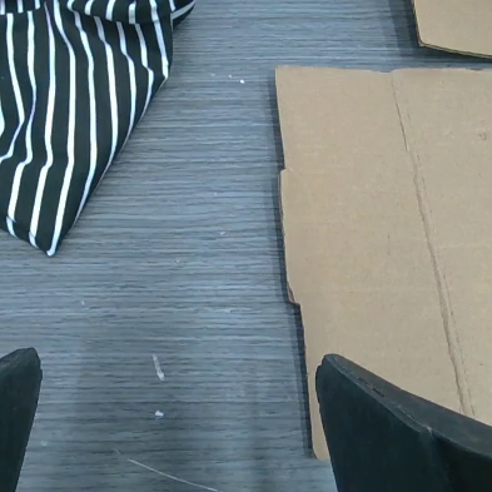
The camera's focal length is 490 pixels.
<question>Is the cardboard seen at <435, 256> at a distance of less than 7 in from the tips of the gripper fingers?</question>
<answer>Yes.</answer>
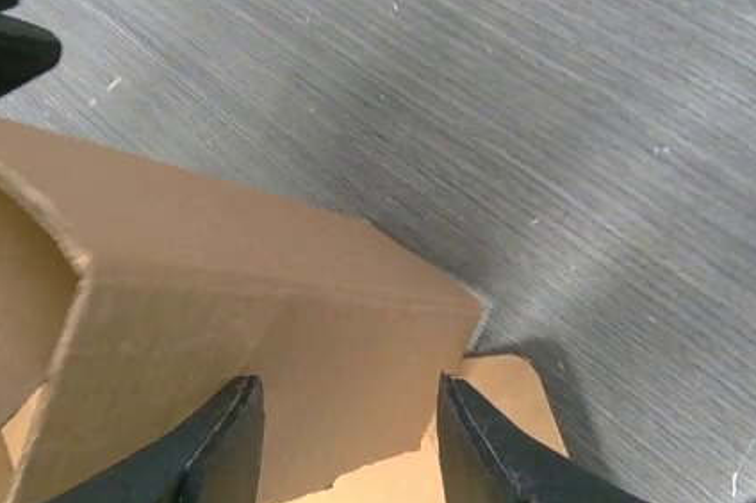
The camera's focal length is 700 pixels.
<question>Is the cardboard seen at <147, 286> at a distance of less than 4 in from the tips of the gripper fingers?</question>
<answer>Yes.</answer>
